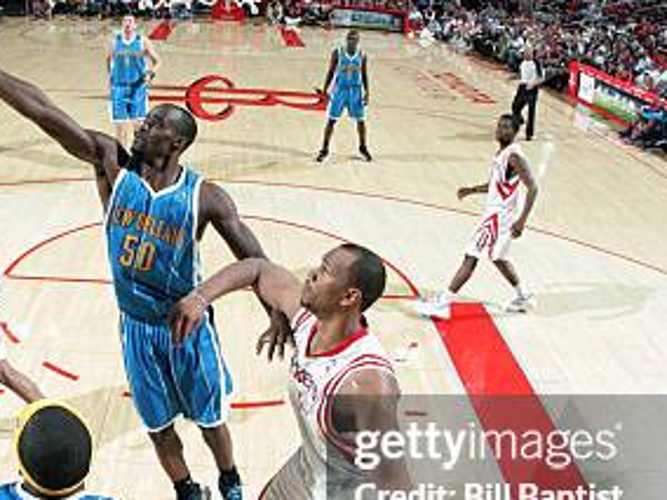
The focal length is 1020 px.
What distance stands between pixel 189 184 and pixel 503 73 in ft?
54.6

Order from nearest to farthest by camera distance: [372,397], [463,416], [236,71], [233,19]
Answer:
[372,397] → [463,416] → [236,71] → [233,19]

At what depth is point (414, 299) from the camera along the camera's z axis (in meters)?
8.32

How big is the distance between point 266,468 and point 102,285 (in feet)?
9.64

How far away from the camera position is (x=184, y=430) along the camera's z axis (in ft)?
19.6

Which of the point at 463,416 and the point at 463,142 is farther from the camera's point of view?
the point at 463,142

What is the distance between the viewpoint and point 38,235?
8.99 metres

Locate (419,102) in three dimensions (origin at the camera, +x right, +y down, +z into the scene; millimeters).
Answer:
(1331, -2348, 16713)

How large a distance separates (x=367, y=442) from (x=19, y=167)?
28.9 feet

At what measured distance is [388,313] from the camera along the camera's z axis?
8015mm

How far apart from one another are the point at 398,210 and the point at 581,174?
3.28m

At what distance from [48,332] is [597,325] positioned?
4.19m

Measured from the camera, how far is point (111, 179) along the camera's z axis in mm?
4371

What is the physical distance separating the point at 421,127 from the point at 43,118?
36.8 ft

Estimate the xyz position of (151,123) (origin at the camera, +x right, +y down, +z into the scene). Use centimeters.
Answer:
(-77, -54, 427)

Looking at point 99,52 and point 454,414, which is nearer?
point 454,414

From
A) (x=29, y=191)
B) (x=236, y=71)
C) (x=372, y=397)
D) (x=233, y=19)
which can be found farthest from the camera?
(x=233, y=19)

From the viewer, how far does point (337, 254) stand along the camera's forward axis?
10.9ft

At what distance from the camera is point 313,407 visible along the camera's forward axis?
3414 mm

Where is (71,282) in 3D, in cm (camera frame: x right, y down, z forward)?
(-210, 26, 798)

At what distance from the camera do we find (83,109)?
1435cm

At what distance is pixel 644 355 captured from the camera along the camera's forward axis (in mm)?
7650
